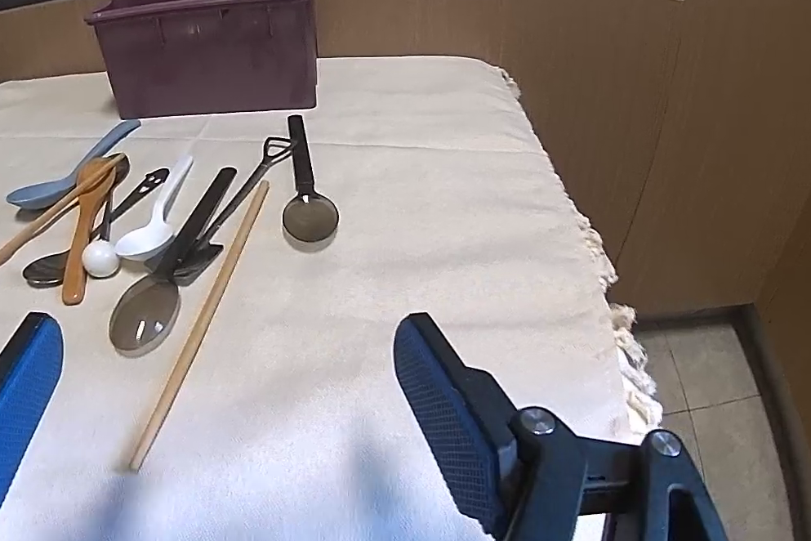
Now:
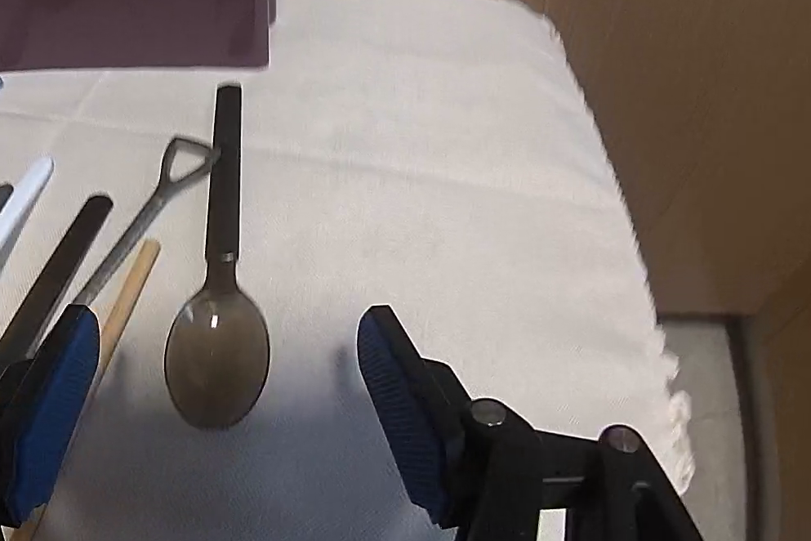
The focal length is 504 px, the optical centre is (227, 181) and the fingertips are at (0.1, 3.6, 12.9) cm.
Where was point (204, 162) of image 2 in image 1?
[288, 148]
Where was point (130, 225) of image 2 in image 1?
[249, 178]
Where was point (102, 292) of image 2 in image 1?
[239, 207]
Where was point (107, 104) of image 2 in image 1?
[219, 130]
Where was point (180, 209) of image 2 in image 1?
[277, 170]
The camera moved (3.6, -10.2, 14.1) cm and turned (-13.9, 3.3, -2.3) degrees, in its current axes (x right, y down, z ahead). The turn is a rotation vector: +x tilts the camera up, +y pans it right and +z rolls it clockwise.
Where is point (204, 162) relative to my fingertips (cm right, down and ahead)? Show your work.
In image 1: (288, 148)
Lens distortion: small
With the camera's turn undone = (288, 148) rotated by (13.9, -3.3, 2.3) degrees = (265, 23)
Disparity in y = 23 − 162 = -139 px
Pixels from centre = 23 − 181 = -158 px
Depth = (focal length × move down − pixels from centre × move ahead) / disparity = (504 × (-10.2) − (-158) × 14.1) / (-139) = (-5140.8 − (-2227.8)) / (-139) = -2913 / (-139) = 21.0 cm
Right of the camera = (x − centre x) × depth / focal length = (204 − 227) × 21.0 / 504 = -1.0 cm
Down from the camera = (y − centre y) × depth / focal length = (162 − 181) × 21.0 / 504 = -0.8 cm
From the fingertips = (right, down, depth) − fingertips = (-1.0, -0.8, 21.0) − (0.1, 3.6, 12.9) = (-1.1, -4.4, 8.1) cm
Would closing now pinch that exact spot? no
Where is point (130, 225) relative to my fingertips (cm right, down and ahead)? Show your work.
In image 1: (249, 178)
Lens distortion: small
With the camera's turn undone = (249, 178) rotated by (13.9, -3.3, 2.3) degrees = (223, 53)
Disparity in y = 53 − 225 = -172 px
Pixels from centre = 53 − 181 = -128 px
Depth = (focal length × move down − pixels from centre × move ahead) / disparity = (504 × (-10.2) − (-128) × 14.1) / (-172) = (-5140.8 − (-1804.8)) / (-172) = -3336 / (-172) = 19.4 cm
Right of the camera = (x − centre x) × depth / focal length = (130 − 227) × 19.4 / 504 = -3.7 cm
Down from the camera = (y − centre y) × depth / focal length = (225 − 181) × 19.4 / 504 = 1.7 cm
From the fingertips = (right, down, depth) − fingertips = (-3.7, 1.7, 19.4) − (0.1, 3.6, 12.9) = (-3.8, -1.9, 6.5) cm
Would closing now pinch that exact spot? no
